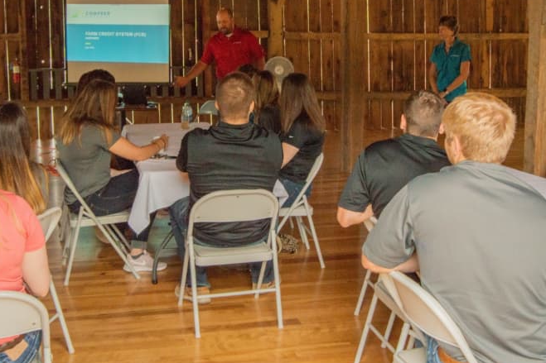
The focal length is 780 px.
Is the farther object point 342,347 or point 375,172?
point 342,347

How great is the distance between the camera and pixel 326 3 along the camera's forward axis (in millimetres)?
12383

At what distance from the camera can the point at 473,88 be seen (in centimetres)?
1315

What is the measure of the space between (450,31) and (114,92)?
4.32m

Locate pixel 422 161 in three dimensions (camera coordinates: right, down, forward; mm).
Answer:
(623, -83, 3243)

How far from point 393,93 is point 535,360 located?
1072cm

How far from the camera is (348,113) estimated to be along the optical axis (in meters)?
8.82

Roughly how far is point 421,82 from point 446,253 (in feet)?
36.3

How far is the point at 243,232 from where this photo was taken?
397 cm

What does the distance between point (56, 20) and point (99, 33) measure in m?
0.64

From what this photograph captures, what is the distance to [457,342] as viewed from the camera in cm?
218

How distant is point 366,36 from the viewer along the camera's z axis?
12.5 m

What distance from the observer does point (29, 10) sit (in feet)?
37.1

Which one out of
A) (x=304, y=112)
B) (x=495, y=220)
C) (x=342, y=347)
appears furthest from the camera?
(x=304, y=112)

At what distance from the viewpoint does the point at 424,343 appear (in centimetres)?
260

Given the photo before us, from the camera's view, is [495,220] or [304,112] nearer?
[495,220]

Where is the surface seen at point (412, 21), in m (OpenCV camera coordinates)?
(2.30, -2.64, 12.72)

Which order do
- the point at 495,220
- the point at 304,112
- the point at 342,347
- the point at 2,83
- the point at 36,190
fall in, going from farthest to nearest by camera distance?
the point at 2,83, the point at 304,112, the point at 342,347, the point at 36,190, the point at 495,220

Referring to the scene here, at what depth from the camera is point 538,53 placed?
5.19m

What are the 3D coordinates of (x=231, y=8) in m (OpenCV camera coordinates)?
(-0.63, -2.65, 11.82)

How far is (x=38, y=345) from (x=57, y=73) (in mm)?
9461

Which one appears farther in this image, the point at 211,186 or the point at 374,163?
the point at 211,186

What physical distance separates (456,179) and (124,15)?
1012 cm
